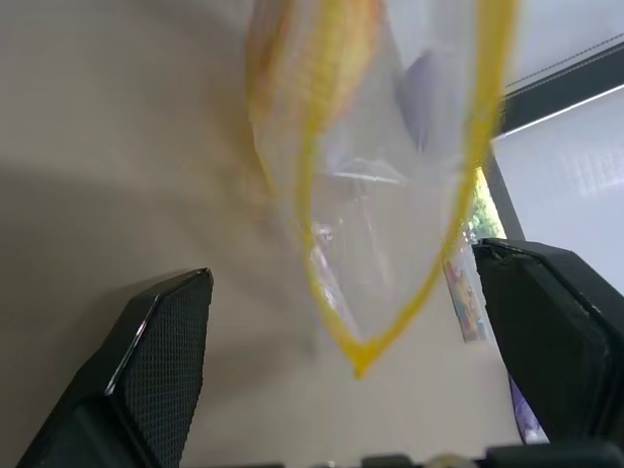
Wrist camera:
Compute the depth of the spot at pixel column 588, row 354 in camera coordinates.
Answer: ~6.1cm
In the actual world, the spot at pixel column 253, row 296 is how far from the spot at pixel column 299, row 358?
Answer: ~2.9cm
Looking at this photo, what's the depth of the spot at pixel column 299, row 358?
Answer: ~13.8cm
